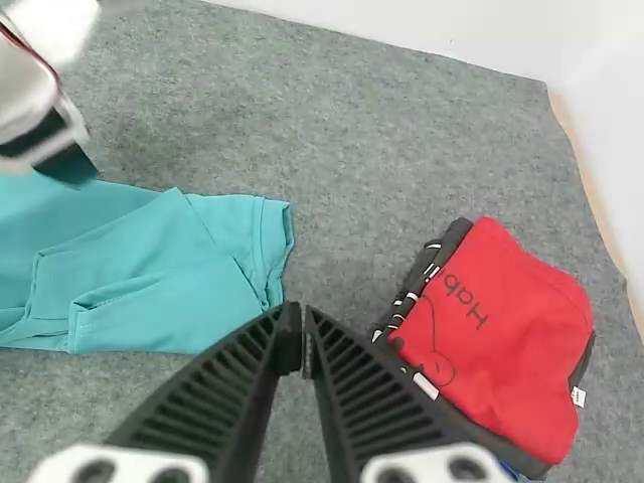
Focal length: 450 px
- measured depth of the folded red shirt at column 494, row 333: 36 cm.
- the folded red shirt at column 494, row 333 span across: 13 cm.
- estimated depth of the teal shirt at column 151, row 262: 33 cm.
